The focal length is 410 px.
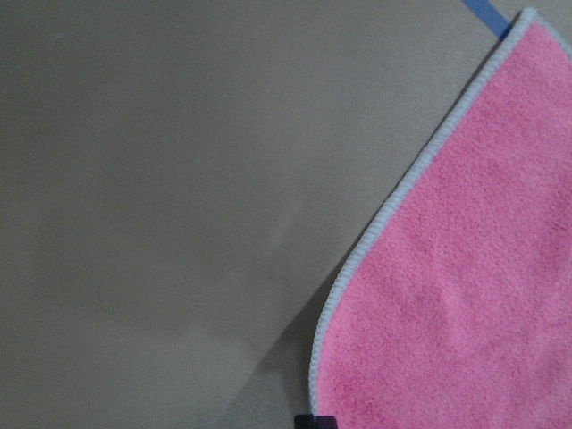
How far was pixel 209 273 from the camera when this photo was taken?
181 millimetres

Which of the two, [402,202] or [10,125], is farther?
[402,202]

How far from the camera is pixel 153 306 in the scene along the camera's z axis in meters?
0.177

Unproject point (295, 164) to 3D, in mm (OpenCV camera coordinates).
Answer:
(4, -24, 187)

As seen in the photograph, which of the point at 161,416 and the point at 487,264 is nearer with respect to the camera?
the point at 161,416

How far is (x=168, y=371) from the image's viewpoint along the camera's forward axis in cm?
18.0

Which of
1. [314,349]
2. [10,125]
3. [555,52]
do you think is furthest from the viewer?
[555,52]

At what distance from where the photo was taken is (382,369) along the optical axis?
20.0cm

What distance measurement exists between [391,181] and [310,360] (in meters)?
0.092

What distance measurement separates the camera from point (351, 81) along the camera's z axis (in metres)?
0.191

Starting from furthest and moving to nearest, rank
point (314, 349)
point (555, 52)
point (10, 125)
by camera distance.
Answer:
1. point (555, 52)
2. point (314, 349)
3. point (10, 125)

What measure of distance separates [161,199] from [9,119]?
0.065 metres

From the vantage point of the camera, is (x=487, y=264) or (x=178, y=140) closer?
(x=178, y=140)

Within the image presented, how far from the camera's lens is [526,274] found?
21.3 centimetres

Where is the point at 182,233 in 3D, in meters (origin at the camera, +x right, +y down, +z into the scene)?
(-0.044, 0.007, 0.178)

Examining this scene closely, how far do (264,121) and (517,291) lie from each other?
15.4cm

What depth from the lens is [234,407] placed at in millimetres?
186

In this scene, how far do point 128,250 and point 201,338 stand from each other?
4.9cm

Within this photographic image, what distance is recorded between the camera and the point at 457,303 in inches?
8.11

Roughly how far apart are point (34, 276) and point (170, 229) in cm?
5.6

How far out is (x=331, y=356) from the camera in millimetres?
194

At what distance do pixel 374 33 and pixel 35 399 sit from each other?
216 millimetres

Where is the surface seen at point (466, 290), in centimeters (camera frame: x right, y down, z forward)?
(9.0, 3.7, 20.7)
